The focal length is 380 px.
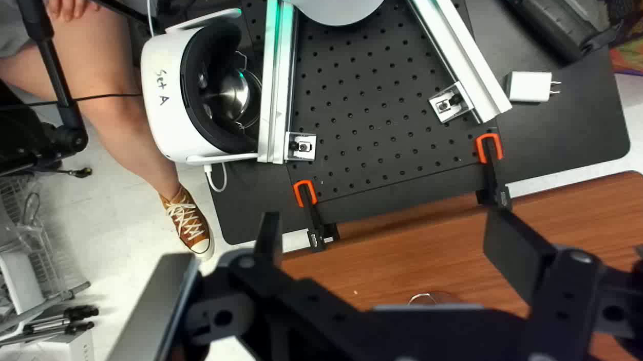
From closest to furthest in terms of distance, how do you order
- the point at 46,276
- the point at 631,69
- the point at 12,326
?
1. the point at 631,69
2. the point at 12,326
3. the point at 46,276

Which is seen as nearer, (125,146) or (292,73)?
(292,73)

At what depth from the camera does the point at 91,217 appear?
60.79 inches

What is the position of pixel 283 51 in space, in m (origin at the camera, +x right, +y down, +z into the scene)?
(-0.055, -0.187, 0.544)

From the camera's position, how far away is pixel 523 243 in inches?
5.30

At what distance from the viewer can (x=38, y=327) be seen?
148.9 cm

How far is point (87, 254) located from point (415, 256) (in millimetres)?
1517

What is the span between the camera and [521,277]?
0.447 feet

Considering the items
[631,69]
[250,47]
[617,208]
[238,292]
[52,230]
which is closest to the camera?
[238,292]

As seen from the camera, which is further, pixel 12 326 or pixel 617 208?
pixel 12 326

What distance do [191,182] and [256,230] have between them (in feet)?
2.557

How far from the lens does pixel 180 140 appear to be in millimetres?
491

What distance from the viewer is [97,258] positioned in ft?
5.116

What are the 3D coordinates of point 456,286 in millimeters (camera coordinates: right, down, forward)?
(195, 155, 547)

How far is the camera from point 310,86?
569 mm

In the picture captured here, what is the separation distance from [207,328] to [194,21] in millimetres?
495

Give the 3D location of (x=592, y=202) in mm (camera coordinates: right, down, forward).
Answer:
(353, 28, 493)

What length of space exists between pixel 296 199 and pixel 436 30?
1.031 ft

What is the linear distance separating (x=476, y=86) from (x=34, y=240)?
1677 millimetres

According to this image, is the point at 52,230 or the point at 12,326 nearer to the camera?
the point at 12,326

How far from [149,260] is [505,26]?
148.1 centimetres

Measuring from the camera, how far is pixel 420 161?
0.547 meters

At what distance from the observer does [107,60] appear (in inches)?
31.11
